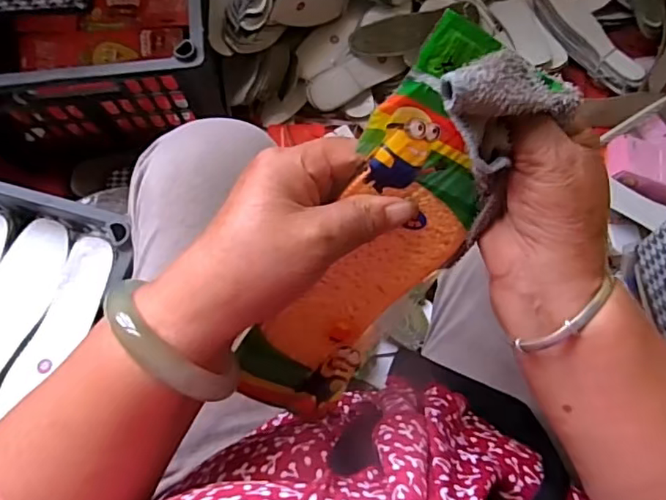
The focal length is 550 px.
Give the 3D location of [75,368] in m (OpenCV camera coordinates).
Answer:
(-0.115, 0.052, 0.264)

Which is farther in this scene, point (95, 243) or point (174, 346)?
point (95, 243)

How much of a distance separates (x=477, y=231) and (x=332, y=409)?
0.469ft

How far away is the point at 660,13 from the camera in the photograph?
89.7 cm

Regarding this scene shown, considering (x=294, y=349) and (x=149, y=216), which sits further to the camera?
(x=149, y=216)

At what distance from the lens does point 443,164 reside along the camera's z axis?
26.8cm

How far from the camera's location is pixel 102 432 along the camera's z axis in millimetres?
260

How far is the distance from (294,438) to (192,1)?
0.56 meters

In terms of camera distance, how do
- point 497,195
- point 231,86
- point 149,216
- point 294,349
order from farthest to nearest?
point 231,86, point 149,216, point 294,349, point 497,195

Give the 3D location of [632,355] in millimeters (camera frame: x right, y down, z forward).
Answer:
(144, 50, 258)

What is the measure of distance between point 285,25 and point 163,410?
723mm

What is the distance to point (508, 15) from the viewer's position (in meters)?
0.94

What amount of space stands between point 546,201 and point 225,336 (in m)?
0.16

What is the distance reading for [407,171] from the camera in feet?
0.87

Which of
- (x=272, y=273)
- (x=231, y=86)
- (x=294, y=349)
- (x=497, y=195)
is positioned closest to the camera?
(x=272, y=273)

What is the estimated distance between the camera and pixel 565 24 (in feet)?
3.02

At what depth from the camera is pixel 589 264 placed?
258mm

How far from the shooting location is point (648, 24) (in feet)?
2.98

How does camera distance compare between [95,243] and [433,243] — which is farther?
[95,243]

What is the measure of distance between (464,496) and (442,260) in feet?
0.37

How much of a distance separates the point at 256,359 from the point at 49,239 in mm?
423

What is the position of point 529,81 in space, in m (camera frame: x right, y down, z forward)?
(0.094, -0.081, 0.249)

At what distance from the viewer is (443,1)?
891mm
